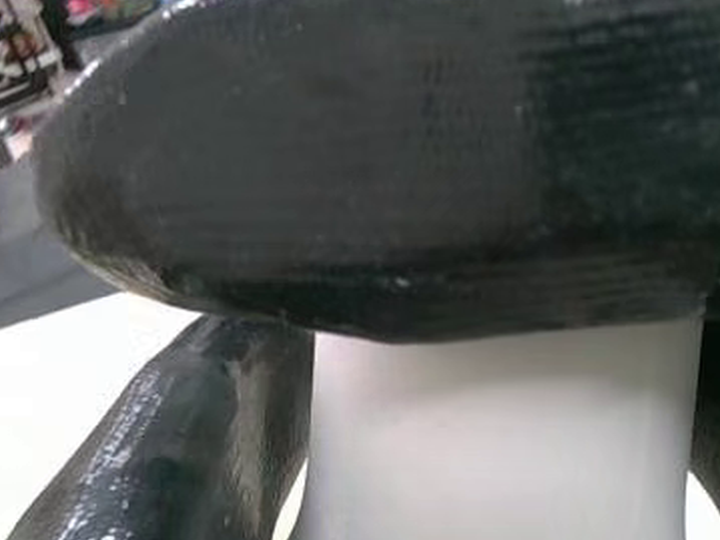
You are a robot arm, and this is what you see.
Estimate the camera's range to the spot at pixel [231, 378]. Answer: 7.5 cm, roughly.
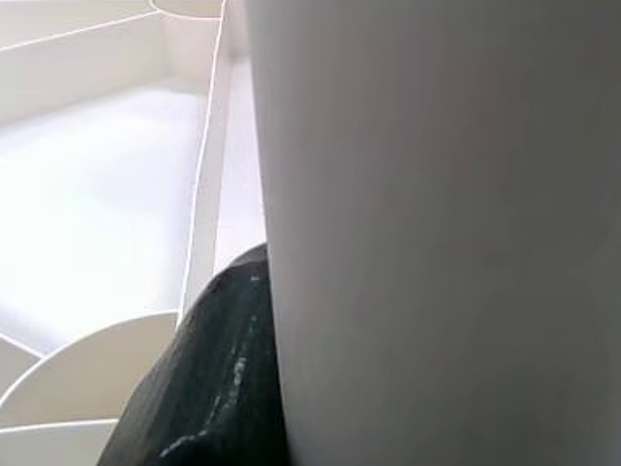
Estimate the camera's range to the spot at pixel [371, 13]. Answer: 5.3 cm, roughly.
